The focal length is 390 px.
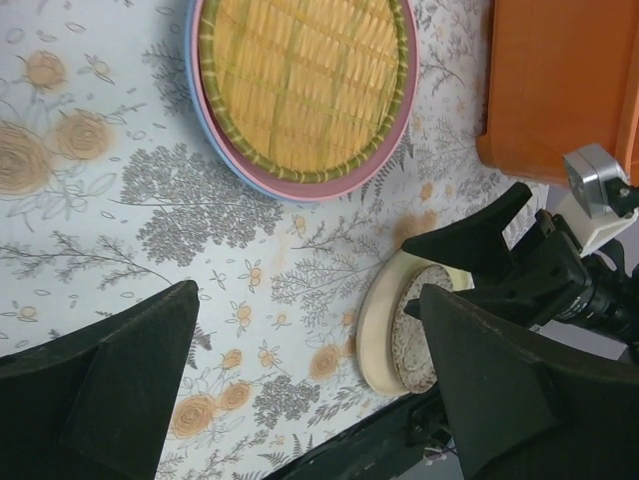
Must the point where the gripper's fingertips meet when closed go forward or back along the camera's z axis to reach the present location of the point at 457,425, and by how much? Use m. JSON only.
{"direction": "back", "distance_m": 0.038}

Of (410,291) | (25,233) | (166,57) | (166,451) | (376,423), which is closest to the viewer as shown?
(25,233)

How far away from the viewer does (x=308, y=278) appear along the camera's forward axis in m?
0.378

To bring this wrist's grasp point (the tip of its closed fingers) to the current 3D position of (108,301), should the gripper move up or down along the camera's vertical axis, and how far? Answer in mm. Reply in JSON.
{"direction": "down", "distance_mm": 22}

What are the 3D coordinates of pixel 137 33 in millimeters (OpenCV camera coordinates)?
(-110, -132, 243)

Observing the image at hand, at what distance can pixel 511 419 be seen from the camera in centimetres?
8.1

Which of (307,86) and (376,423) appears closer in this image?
(307,86)

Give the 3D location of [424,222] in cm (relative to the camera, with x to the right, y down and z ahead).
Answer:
(13.6, -2.5, 47.0)

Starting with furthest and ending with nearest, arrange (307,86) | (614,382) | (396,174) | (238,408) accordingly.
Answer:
(396,174), (238,408), (307,86), (614,382)

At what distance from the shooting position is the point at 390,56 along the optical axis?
1.061 feet

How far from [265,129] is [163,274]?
0.131 metres

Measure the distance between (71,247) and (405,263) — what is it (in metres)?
0.330

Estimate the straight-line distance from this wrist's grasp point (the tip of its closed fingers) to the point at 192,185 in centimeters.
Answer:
17.4

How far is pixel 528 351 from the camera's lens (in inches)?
3.23

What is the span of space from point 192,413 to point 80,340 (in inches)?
11.10

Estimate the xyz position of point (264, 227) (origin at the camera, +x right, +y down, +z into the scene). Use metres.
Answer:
(-0.041, -0.014, 0.334)

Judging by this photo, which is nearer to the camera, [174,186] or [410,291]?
[174,186]

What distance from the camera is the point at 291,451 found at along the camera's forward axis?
424 millimetres

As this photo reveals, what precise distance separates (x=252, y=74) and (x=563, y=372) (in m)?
0.262

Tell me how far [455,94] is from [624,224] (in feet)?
0.800

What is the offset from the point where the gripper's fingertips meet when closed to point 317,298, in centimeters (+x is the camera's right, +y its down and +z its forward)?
(0.7, 3.7, 24.3)

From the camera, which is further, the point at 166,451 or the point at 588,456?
the point at 166,451

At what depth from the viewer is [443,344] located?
0.401 ft

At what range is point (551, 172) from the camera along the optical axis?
43.0 centimetres

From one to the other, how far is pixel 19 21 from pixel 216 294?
0.696ft

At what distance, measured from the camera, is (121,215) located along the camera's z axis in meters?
0.264

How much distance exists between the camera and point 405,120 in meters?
0.345
